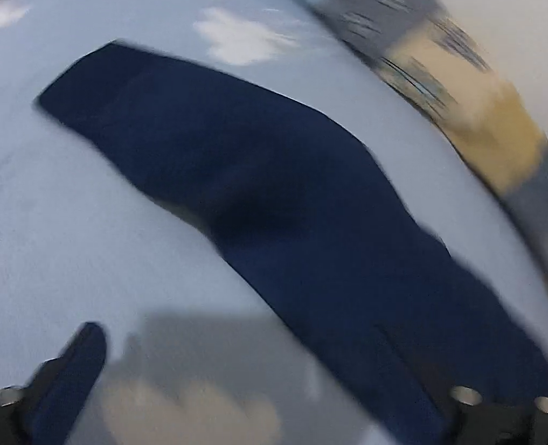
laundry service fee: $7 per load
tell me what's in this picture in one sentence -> a long piece of dark navy fabric lies across a pale blue surface with light cloud-like patches, with a yellow and grey patterned item in the top right corner.
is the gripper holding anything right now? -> no, its jaws look open and nothing is gripped between them.
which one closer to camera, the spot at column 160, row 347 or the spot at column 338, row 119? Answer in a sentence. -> The spot at column 160, row 347 sits closer.
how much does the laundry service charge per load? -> it charges $7 per load.
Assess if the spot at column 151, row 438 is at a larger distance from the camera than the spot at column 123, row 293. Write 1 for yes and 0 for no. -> 0
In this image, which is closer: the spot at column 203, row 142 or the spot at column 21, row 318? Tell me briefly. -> the spot at column 21, row 318
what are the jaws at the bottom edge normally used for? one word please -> gripping
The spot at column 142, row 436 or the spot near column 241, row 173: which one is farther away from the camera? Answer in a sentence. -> The spot near column 241, row 173 is further.
